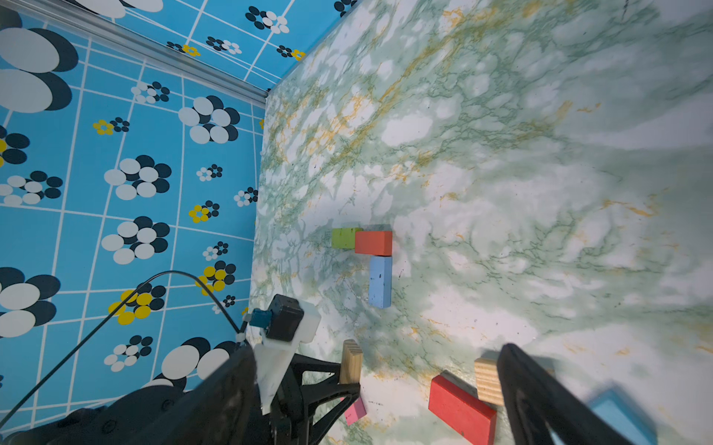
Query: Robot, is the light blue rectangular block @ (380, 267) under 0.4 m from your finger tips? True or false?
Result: True
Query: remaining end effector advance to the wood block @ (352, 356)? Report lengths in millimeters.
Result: 127 mm
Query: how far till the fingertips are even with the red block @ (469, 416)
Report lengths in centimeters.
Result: 5.9 cm
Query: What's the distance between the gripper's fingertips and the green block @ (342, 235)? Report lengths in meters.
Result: 0.274 m
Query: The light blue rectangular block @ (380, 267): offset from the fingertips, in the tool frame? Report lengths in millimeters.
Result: 11 mm to the right, then 102 mm down, then 188 mm forward
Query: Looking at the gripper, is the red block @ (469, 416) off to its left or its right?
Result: Right
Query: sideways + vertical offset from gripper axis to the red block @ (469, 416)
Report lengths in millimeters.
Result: 84 mm to the right, then 152 mm down
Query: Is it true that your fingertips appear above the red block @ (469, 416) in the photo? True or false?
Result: True
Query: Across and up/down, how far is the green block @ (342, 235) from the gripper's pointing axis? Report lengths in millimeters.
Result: 42 mm to the left, then 97 mm down
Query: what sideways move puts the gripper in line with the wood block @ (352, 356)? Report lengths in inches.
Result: 0.8 in to the left
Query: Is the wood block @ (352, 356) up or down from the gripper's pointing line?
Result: Down
